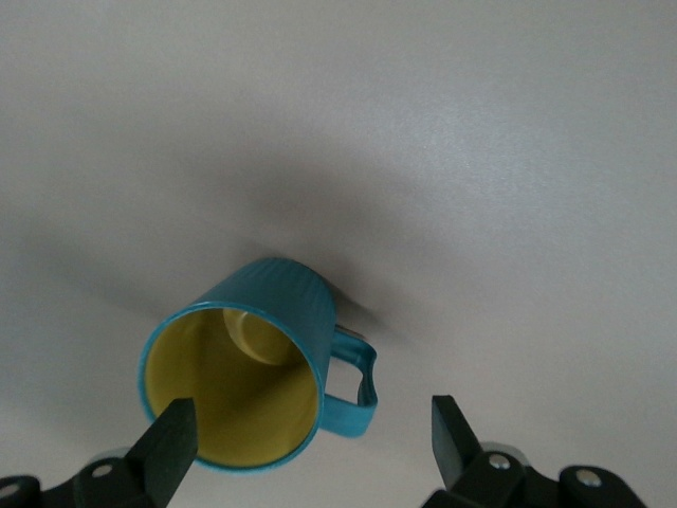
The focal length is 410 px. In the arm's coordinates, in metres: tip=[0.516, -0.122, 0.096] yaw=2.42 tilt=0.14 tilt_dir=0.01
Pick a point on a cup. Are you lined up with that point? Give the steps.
Cup: at (248, 349)
Where the gripper would land: (317, 392)
Gap right in the image ≈ -0.059 m
Gap up in the image ≈ -0.022 m (measured in the arm's xy plane; from this camera angle, the point appears above the landing spot)
Image right, in the arm's axes = (cos(yaw), sin(yaw)) = (cos(2.42), sin(2.42)) = (-0.751, 0.661)
Image up, in the arm's axes = (-sin(yaw), cos(yaw)) = (-0.661, -0.751)
Move = gap right × image right + gap up × image up = -0.059 × (-0.751, 0.661) + (-0.022) × (-0.661, -0.751) = (0.059, -0.022) m
New position = tip + move = (0.516, -0.122) + (0.059, -0.022) = (0.575, -0.144) m
Length of the move = √(0.059² + (-0.022)²) = 0.063 m
Lined up (within 0.02 m)? 0.063 ≥ 0.02, so no
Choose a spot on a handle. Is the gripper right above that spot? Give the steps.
Handle: at (346, 418)
Where the gripper would land: (317, 392)
Gap right in the image ≈ 0.010 m
Gap up in the image ≈ -0.026 m
Image right, in the arm's axes = (cos(yaw), sin(yaw)) = (cos(2.42), sin(2.42)) = (-0.751, 0.661)
Image up, in the arm's axes = (-sin(yaw), cos(yaw)) = (-0.661, -0.751)
Move = gap right × image right + gap up × image up = 0.010 × (-0.751, 0.661) + (-0.026) × (-0.661, -0.751) = (0.010, 0.026) m
New position = tip + move = (0.516, -0.122) + (0.010, 0.026) = (0.526, -0.096) m
Length of the move = √(0.010² + 0.026²) = 0.028 m
Lined up (within 0.02 m)? 0.028 ≥ 0.02, so no
